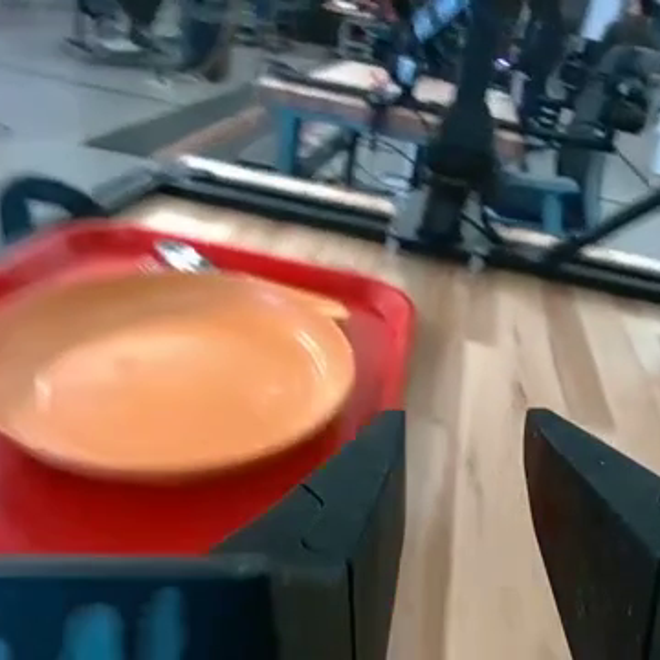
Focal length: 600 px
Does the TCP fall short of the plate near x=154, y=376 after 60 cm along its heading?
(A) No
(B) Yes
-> (A) No
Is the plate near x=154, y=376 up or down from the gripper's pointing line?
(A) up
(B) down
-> (B) down
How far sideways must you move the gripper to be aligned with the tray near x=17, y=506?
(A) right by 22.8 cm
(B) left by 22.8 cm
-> (B) left by 22.8 cm
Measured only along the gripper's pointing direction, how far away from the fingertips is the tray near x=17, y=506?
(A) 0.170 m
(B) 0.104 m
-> (A) 0.170 m
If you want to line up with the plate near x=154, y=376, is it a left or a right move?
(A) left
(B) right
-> (A) left
